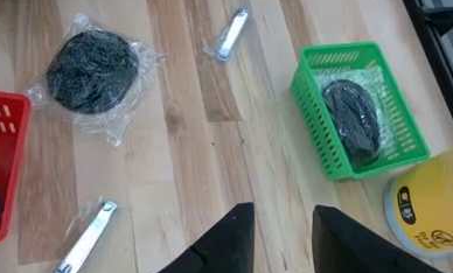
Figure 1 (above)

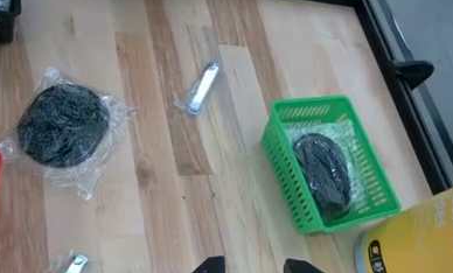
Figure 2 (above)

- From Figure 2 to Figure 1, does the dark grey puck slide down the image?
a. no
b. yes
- a. no
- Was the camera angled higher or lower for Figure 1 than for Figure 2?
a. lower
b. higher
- a. lower
